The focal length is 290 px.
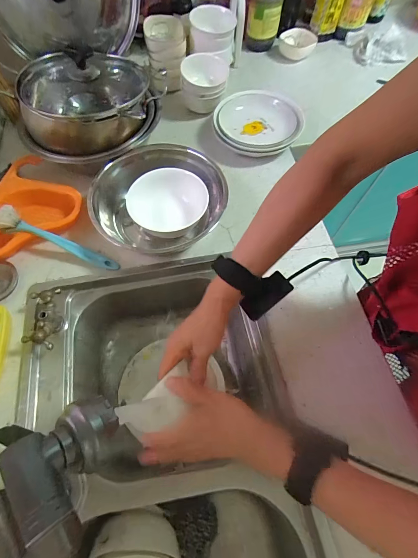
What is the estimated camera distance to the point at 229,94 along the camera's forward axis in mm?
684

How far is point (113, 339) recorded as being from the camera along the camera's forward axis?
1.995ft

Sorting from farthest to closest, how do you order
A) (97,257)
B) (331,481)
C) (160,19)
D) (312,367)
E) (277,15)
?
(277,15), (160,19), (97,257), (312,367), (331,481)

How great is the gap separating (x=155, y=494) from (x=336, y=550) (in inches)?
9.13

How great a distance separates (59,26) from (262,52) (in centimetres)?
55.5

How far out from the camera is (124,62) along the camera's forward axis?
1.961ft

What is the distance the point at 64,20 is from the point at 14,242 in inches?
19.12

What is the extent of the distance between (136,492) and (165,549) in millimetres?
105

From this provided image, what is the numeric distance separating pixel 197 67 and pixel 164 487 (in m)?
0.866

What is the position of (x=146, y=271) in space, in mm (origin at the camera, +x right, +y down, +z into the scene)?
(-119, -13, 526)

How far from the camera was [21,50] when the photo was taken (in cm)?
59.5

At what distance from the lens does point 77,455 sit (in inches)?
7.36

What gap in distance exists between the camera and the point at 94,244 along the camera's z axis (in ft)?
1.848

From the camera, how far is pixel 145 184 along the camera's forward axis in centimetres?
54.1

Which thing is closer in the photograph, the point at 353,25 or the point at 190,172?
the point at 190,172

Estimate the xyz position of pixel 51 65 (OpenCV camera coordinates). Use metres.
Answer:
(-0.327, -0.440, 0.571)

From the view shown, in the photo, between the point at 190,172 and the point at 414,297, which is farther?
the point at 190,172

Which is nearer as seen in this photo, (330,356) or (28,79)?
(330,356)

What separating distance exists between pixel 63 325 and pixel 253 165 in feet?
1.708

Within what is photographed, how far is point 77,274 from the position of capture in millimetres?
519

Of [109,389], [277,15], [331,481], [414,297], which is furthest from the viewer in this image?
[277,15]

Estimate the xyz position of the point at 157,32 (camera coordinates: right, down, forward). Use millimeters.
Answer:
(-127, -592, 688)

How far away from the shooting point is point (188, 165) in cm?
56.8
